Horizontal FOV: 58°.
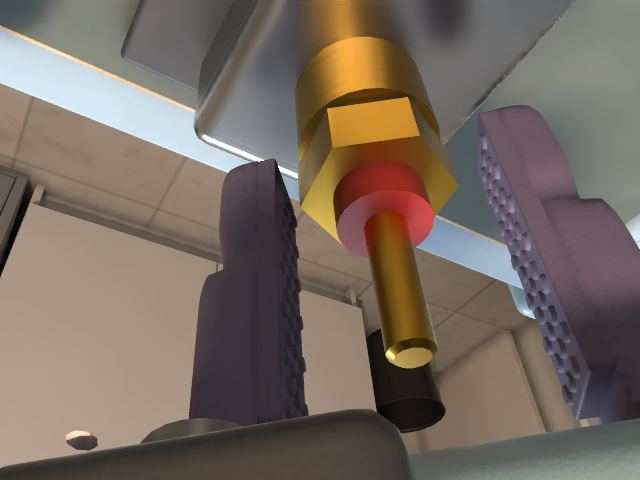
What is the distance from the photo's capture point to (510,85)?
0.188m

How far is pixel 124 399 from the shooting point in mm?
1106

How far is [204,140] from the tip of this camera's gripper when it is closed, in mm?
35

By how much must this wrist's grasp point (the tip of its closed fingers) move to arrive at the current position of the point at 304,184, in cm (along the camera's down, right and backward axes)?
(0.0, 0.3, 0.6)

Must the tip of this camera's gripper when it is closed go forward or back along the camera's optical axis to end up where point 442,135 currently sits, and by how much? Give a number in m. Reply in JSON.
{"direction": "forward", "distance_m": 0.027}

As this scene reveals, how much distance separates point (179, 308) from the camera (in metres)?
1.308

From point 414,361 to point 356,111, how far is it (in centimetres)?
4.8

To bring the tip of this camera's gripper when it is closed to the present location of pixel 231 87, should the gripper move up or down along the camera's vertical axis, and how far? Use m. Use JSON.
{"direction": "up", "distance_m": 0.024}

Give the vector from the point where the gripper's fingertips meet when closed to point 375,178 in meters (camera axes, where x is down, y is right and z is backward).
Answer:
(0.000, 0.016, 0.017)

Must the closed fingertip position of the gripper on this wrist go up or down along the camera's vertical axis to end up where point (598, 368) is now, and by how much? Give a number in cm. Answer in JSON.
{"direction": "down", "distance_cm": 2.7}

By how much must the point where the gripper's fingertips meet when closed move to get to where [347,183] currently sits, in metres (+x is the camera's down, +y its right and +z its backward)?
(0.001, 0.011, 0.013)

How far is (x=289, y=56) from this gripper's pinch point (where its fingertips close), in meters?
0.030

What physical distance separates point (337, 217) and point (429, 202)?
0.66 inches

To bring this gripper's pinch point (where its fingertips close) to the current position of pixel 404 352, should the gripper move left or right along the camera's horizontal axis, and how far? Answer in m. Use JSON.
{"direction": "right", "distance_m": 0.019}

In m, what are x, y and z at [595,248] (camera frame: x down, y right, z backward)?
(0.001, 0.039, -0.081)

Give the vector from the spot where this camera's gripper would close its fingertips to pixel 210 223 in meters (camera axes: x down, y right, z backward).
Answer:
(-0.031, -0.275, -1.355)

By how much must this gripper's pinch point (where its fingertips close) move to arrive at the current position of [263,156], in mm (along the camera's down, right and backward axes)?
(-10, -8, -27)

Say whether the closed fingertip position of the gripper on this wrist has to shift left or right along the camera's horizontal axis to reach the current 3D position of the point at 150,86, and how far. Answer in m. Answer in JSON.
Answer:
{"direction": "left", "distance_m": 0.046}

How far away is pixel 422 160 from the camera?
105 millimetres
